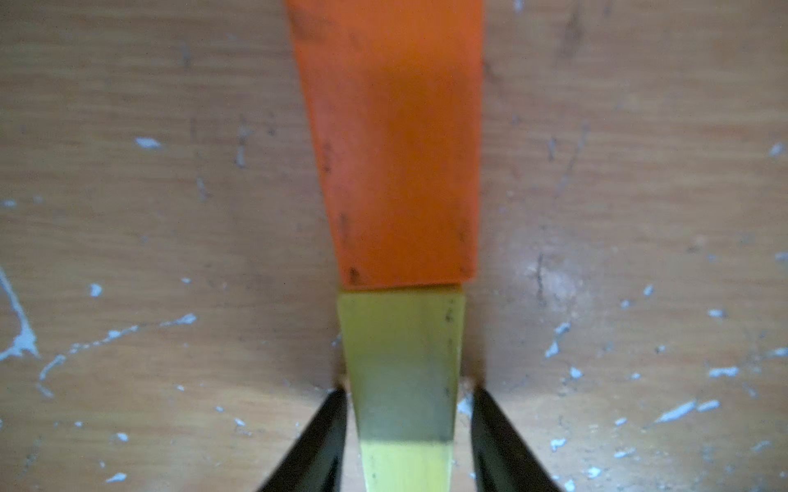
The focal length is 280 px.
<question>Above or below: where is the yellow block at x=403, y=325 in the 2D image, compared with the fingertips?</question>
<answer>above</answer>
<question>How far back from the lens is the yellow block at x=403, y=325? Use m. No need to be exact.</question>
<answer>0.07 m</answer>
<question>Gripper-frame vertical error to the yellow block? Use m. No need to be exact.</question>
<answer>0.04 m up</answer>
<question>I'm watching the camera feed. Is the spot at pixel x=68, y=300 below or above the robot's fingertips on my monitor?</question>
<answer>above</answer>
